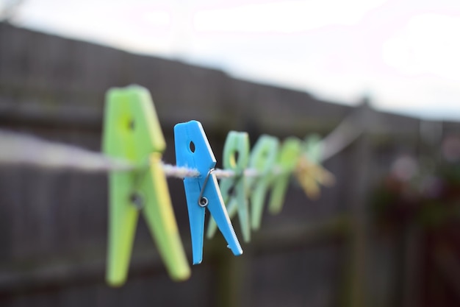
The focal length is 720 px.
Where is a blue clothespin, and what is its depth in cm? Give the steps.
Pixel: (202, 187)
Edges: (186, 122), (236, 255)
Size in the image = √((236 - 186)² + (255 - 122)²) = 142 px
Actual size ≈ 7.1 cm
Depth = focal length × actual size / size in the image = 720 × 7.1 / 142 = 36.0 cm
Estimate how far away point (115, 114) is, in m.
0.40
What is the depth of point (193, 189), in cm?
36.3
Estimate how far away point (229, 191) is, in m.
0.42
